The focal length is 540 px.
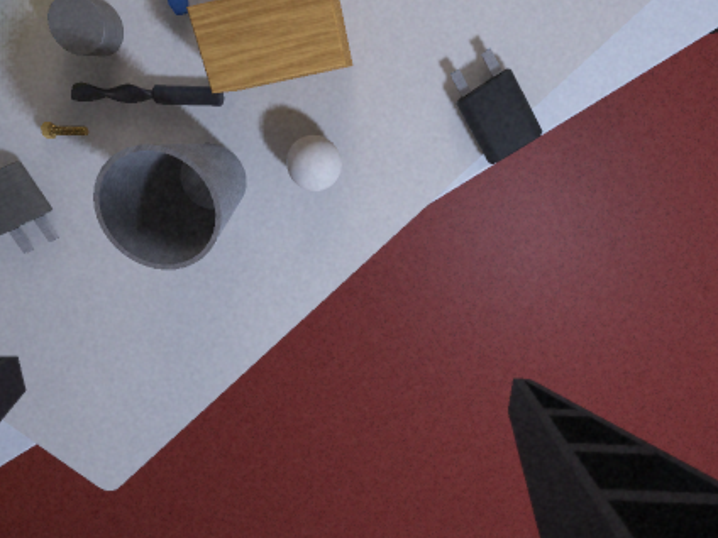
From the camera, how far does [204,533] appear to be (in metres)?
1.423

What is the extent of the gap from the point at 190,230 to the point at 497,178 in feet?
2.699

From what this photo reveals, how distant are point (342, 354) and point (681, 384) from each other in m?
0.779

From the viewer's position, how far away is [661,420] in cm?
122.2

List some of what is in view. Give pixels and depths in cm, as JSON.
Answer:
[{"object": "block", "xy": [271, 34], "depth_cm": 29.5}, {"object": "plug", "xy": [497, 112], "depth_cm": 33.9}, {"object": "cup", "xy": [168, 200], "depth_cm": 36.1}, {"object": "ball", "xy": [314, 163], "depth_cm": 33.8}, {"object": "bolt", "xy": [55, 131], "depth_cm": 37.1}, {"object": "cylinder", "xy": [85, 24], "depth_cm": 33.1}]

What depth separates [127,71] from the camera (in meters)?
0.362

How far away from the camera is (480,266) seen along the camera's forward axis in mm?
1125

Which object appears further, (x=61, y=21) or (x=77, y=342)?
(x=77, y=342)

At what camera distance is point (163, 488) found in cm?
137.8

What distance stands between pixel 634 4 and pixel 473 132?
12.1 cm

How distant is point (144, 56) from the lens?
1.176 feet

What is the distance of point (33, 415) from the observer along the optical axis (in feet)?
1.508

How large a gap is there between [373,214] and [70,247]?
22.4 cm

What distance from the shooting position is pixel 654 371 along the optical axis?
1.180 metres

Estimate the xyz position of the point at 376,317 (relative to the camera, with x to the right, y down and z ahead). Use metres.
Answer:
(0.040, 0.108, 1.179)

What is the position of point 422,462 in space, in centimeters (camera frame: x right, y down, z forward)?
(15.8, 48.1, 130.3)
